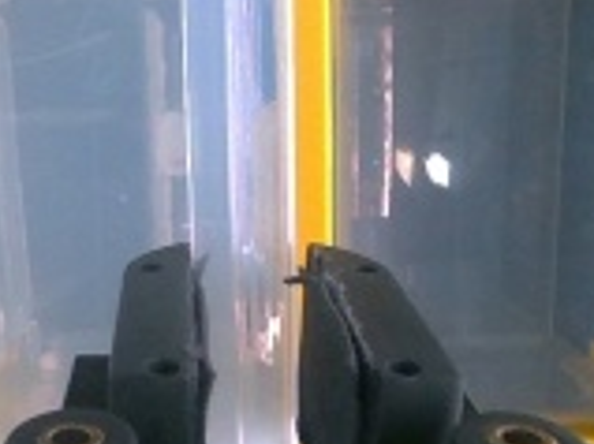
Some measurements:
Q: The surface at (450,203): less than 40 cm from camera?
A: yes
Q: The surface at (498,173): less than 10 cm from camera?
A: no
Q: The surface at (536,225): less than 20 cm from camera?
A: no
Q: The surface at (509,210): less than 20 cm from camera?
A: no
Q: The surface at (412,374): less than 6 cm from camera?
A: no
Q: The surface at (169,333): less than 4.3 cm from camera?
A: no
